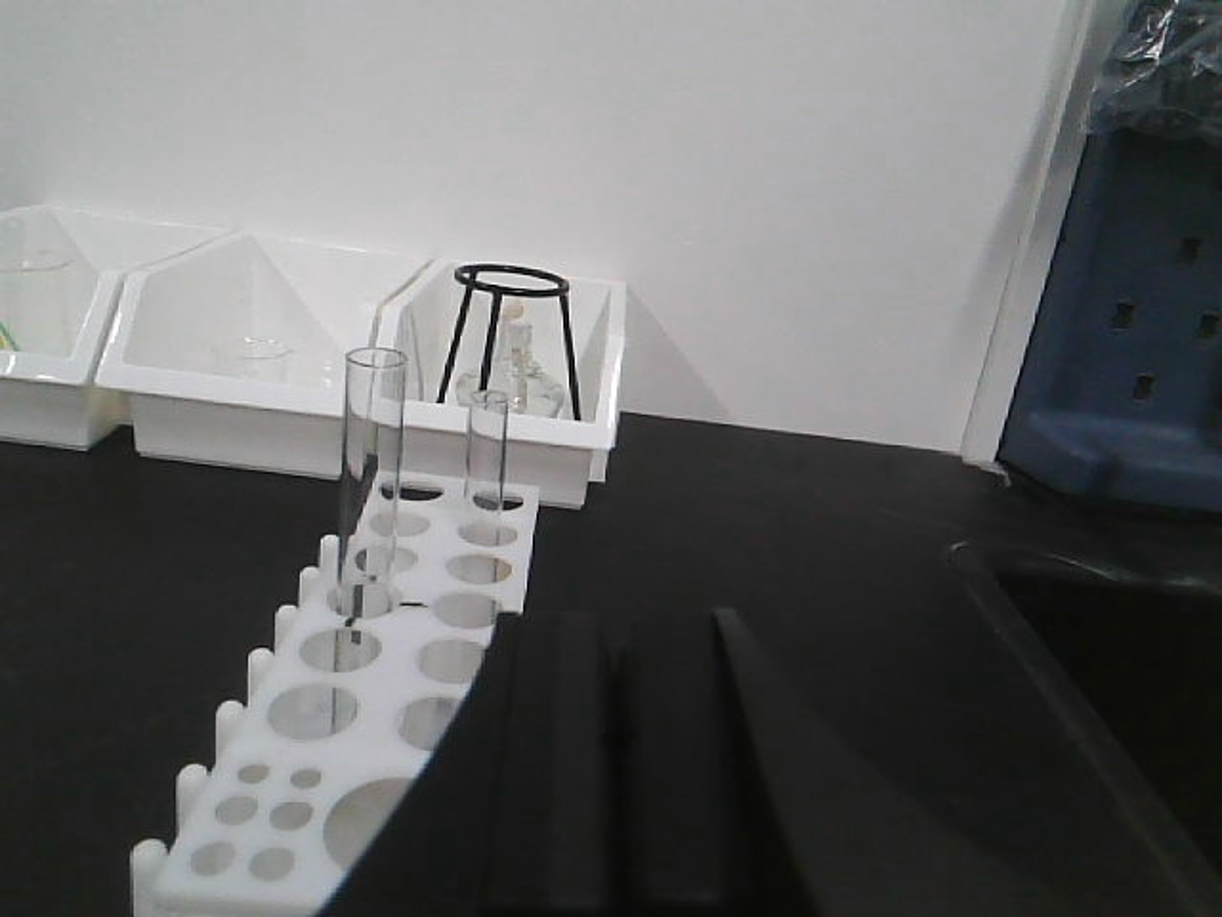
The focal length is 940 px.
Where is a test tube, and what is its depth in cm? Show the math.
Position in the image: (375, 373)
Edges: (364, 616), (377, 347)
Size in the image = √((377 − 364)² + (616 − 347)²) = 269 px
Real size ≈ 8.6 cm
Depth = focal length × real size ÷ size in the image = 940 × 8.6 ÷ 269 = 30.1 cm
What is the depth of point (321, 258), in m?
0.763
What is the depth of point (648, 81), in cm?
72.6
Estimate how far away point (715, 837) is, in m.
0.078
